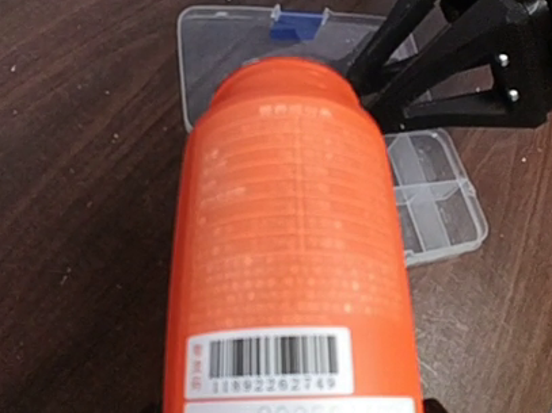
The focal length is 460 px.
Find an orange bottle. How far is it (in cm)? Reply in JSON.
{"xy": [293, 386], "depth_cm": 6.5}
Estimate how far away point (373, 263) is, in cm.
8.0
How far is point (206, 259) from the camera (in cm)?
8.1
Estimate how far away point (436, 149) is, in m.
0.23
